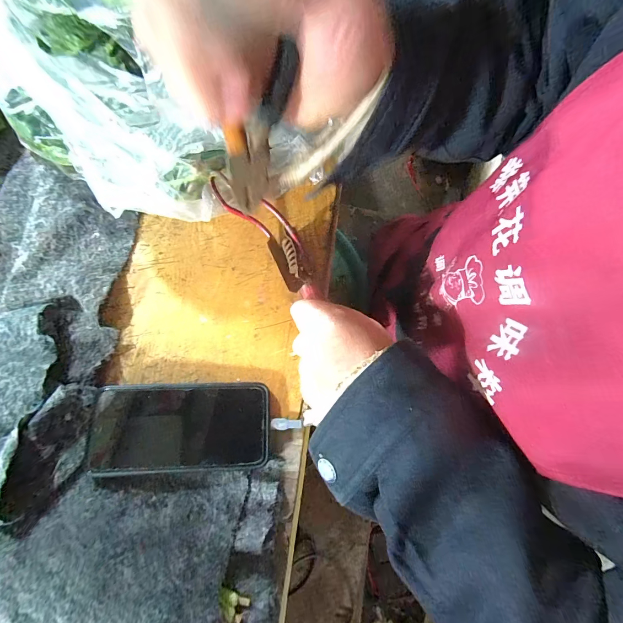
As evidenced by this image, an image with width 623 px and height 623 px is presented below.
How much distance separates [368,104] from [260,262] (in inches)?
8.10

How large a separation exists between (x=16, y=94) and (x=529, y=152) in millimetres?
456

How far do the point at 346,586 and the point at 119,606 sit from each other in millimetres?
403

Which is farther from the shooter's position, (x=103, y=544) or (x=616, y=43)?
(x=103, y=544)

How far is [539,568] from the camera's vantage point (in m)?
0.187

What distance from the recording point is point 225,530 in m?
0.281

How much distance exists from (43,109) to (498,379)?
462 mm

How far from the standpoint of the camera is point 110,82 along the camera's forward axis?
29.5 centimetres

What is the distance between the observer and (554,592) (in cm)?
18.0

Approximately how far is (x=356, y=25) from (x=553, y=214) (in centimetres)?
13.9

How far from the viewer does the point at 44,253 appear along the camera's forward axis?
0.348 metres

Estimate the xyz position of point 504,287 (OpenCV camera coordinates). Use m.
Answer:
(0.128, -0.016, 0.219)

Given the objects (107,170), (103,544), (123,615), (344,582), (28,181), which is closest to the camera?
(123,615)

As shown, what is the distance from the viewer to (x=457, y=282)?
0.877 ft

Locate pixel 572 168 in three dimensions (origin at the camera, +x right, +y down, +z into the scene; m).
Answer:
(0.143, -0.078, 0.182)

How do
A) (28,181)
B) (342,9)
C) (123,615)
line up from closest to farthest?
(342,9) → (123,615) → (28,181)

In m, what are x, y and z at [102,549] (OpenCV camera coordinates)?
(-0.160, 0.183, 0.253)

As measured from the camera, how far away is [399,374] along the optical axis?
0.232m

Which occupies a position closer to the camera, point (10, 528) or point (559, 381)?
point (559, 381)

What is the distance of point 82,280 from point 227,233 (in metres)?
0.152

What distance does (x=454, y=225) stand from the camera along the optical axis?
1.019 ft

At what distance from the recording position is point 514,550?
7.59 inches
